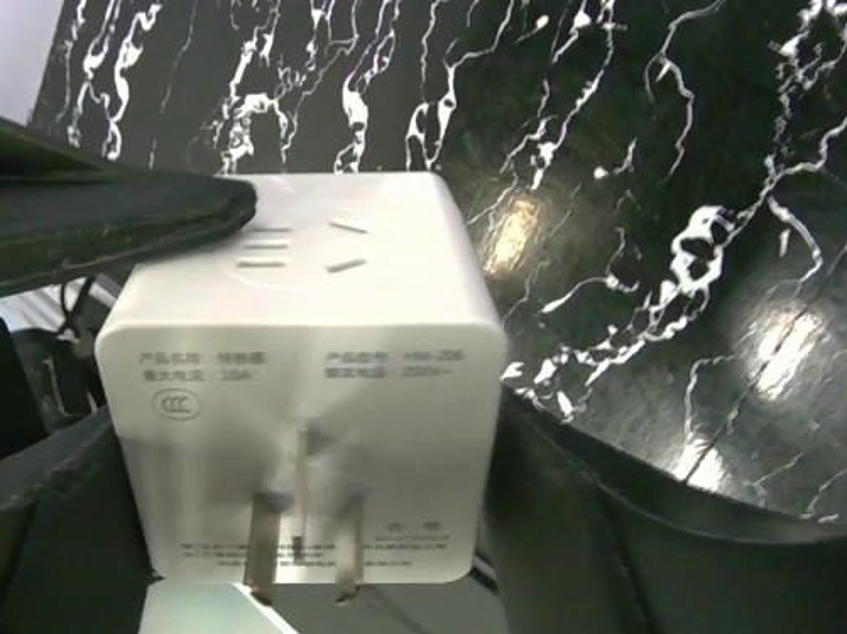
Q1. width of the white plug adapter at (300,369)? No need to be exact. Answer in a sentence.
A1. It measures about 6 centimeters.

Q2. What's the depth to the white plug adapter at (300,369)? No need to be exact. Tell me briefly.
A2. 9 centimeters from the camera.

